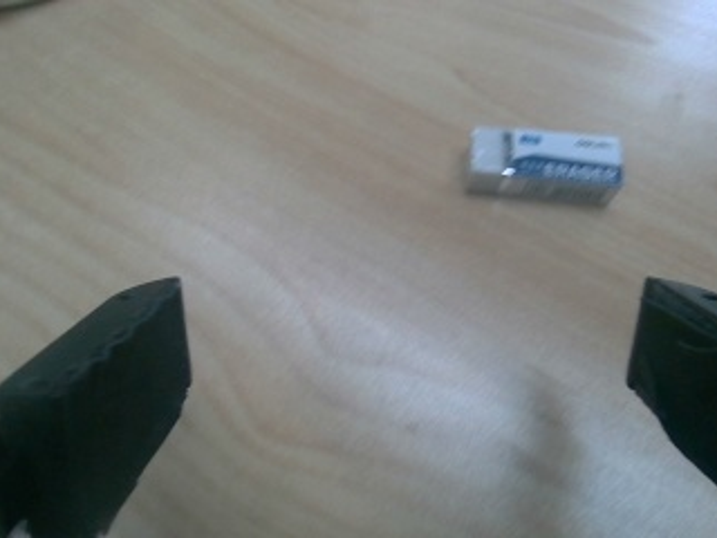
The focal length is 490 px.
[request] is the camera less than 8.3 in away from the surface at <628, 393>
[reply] yes
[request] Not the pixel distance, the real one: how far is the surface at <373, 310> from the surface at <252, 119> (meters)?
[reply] 0.081 m
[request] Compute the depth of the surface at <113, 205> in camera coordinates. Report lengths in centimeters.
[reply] 15.2 cm
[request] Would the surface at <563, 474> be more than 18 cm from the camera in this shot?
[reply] no
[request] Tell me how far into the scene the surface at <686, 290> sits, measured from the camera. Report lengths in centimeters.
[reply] 8.0 cm
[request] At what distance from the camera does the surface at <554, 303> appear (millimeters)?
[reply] 132 mm
